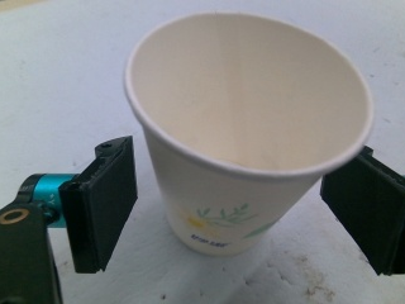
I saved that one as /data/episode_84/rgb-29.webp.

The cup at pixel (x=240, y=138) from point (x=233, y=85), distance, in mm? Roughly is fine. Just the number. 27
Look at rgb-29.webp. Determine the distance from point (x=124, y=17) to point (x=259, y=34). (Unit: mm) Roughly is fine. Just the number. 204
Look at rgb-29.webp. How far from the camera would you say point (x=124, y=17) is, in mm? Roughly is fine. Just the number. 262
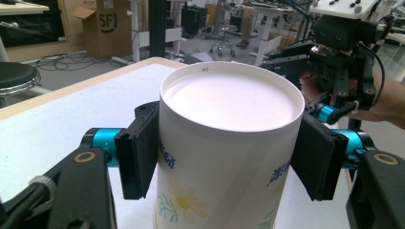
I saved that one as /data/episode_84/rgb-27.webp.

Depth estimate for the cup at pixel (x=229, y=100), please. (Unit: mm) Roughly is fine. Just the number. 87
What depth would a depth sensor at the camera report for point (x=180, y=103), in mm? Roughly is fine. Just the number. 83
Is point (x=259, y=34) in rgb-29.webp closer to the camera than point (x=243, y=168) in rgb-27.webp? no
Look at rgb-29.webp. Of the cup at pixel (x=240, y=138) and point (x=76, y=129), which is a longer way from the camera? point (x=76, y=129)
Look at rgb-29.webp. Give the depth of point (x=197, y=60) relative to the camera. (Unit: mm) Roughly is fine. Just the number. 106
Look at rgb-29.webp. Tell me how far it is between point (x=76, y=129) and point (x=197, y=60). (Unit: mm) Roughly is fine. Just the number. 100
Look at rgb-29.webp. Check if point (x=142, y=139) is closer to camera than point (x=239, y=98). no
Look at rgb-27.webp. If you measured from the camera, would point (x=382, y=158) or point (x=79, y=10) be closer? point (x=382, y=158)
